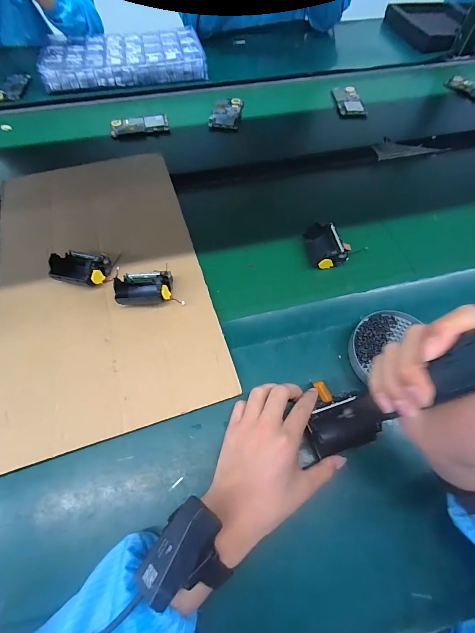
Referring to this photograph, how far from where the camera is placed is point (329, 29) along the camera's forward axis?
3.074 ft

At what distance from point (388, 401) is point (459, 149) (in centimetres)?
71.7

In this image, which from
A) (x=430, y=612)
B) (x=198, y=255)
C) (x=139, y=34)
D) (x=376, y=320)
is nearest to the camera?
(x=430, y=612)

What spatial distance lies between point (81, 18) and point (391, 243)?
917mm

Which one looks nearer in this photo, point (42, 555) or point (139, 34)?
point (42, 555)

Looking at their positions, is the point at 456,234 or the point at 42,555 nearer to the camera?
the point at 42,555

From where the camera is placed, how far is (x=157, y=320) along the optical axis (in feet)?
1.36

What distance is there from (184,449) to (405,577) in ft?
0.83

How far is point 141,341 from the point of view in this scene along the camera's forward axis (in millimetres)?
401

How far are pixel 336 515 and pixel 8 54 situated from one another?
1.29 metres

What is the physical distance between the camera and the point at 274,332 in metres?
0.41

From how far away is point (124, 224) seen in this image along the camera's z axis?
1.695 ft

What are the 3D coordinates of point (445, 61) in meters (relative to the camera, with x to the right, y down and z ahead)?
(0.585, -0.720, 0.837)

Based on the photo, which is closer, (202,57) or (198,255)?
(198,255)

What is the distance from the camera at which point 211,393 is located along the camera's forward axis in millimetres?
364

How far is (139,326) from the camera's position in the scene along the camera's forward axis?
41.1 cm

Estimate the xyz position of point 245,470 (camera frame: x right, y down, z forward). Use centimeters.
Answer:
(0.7, 14.9, 28.8)

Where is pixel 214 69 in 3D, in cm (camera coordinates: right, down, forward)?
(-7.3, -77.7, 93.3)

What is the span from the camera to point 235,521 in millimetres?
267

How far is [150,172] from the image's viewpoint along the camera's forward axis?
567mm

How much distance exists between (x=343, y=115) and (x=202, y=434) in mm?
761

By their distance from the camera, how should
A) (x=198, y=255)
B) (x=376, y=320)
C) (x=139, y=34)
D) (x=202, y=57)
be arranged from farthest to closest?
(x=139, y=34) > (x=202, y=57) > (x=198, y=255) > (x=376, y=320)

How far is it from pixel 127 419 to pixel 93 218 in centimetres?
35.8
